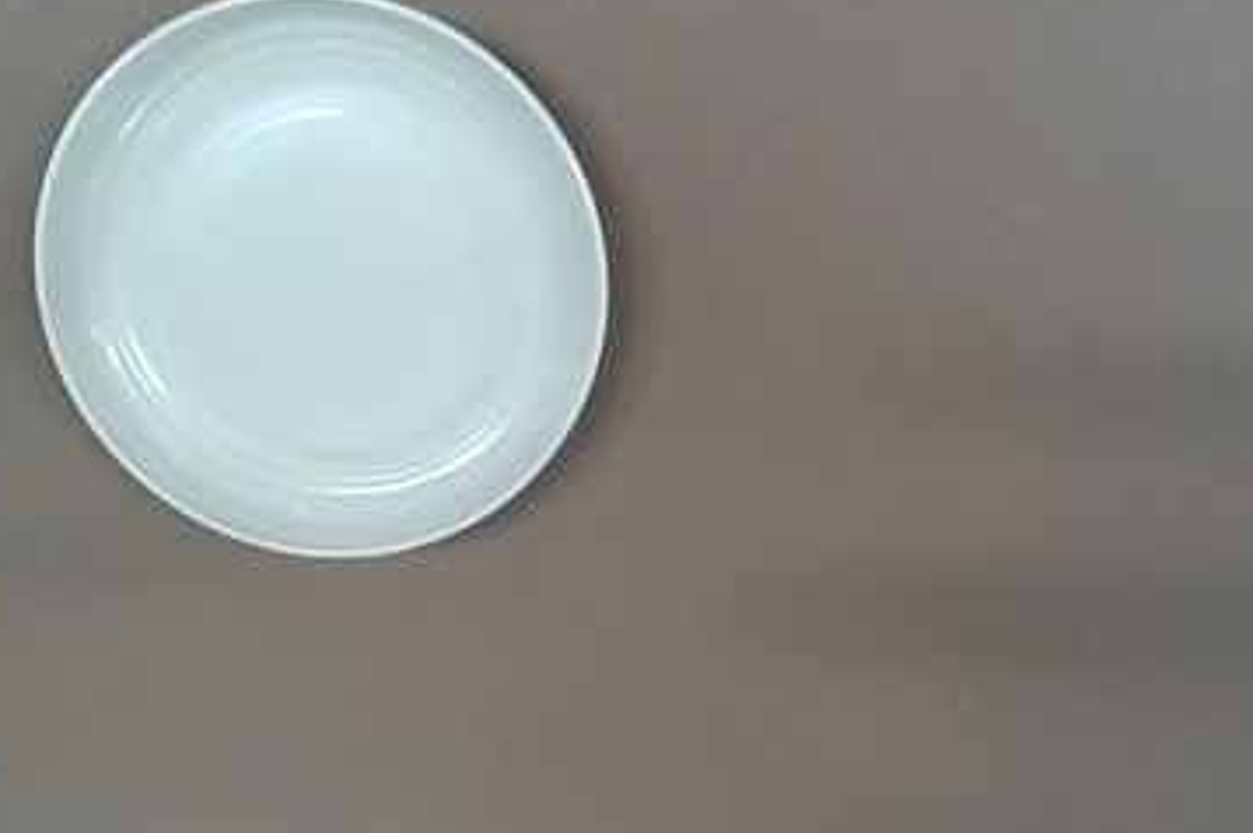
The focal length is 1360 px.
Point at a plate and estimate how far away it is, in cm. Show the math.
Location: (323, 257)
Endpoints: (36, 273), (603, 273)
Apparent size = 603 - 36 = 567 px
True size ~ 19.7 cm
Depth = focal length * true size / apparent size = 1360 * 19.7 / 567 = 47.3 cm
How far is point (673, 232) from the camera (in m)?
0.485
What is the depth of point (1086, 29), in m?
0.461
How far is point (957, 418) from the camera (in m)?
0.504
